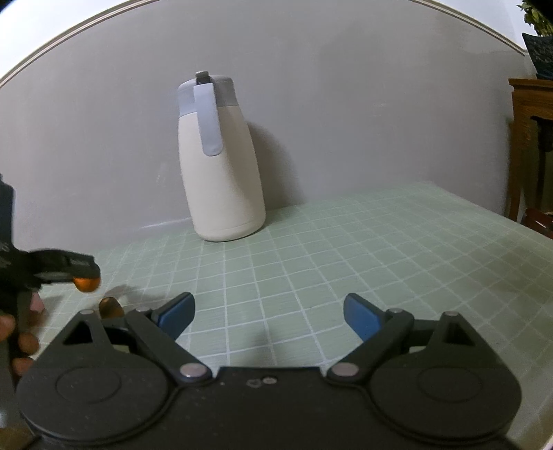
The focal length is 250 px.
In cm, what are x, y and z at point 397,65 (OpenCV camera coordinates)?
(30.4, -40.4, 46.1)

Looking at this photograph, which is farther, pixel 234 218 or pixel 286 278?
pixel 234 218

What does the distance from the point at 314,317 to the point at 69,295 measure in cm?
37.3

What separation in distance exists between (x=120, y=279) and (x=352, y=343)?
1.115ft

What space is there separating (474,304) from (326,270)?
0.575ft

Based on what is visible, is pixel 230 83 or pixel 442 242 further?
pixel 230 83

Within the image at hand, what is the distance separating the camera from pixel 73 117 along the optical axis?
40.6 centimetres

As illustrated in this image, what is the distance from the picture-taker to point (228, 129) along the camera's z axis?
0.357 meters

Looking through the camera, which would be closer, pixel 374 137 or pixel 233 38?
pixel 233 38

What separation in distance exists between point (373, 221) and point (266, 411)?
403 mm

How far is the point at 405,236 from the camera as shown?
338mm

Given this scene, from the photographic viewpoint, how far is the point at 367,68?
459 mm

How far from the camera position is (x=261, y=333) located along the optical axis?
220 millimetres

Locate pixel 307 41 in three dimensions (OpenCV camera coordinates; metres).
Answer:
(0.076, -0.409, 0.426)

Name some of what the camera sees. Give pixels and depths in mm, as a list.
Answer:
- jug (221,166): 368 mm

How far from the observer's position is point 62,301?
298 millimetres

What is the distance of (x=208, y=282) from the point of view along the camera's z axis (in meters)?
0.313

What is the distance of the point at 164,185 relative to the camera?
19.56 inches
